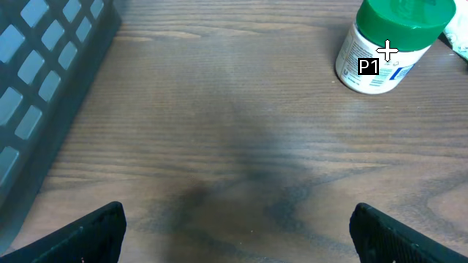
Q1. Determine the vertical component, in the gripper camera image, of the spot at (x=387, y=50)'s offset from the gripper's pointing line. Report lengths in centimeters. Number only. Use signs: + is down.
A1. -4.7

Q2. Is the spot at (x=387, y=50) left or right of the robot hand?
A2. right

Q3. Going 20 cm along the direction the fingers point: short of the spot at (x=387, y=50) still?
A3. No.

